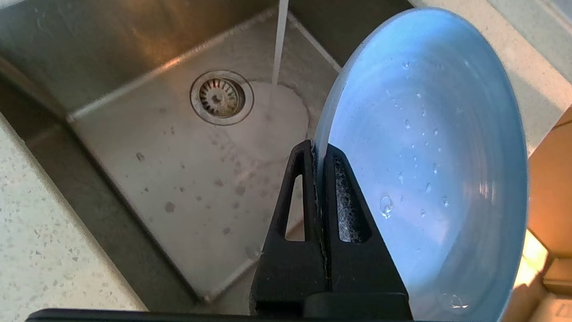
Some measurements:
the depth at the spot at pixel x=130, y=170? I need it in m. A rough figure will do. Maybe 0.51 m.
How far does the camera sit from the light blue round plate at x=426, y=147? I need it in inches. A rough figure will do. That's 8 in.
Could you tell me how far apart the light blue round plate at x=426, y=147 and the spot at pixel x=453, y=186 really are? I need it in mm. Roughly 42 mm in a straight line.
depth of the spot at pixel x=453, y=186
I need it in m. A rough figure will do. About 0.21 m.
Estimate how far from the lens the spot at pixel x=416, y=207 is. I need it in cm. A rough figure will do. 19 cm or so.
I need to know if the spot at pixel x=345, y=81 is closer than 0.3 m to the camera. Yes.
